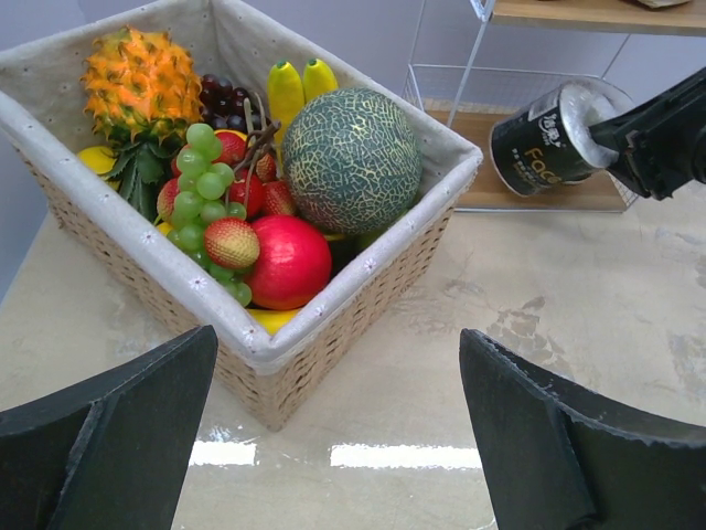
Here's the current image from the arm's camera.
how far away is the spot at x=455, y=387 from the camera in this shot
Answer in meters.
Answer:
0.429 meters
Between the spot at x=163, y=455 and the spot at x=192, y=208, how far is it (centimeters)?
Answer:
21.7 centimeters
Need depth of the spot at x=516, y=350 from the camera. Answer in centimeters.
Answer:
45.9 centimeters
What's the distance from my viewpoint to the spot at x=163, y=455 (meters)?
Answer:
0.107 meters
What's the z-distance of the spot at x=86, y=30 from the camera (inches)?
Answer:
14.8 inches
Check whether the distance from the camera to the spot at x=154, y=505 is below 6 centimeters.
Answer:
No
